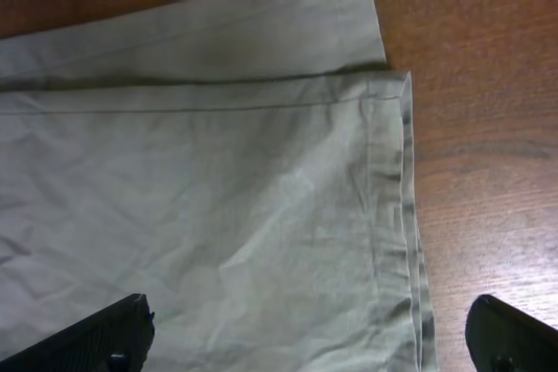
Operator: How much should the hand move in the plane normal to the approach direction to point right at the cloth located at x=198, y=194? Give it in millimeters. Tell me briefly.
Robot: Shift 72 mm left and 23 mm down.
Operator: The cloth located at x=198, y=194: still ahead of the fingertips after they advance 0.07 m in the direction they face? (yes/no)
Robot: Yes
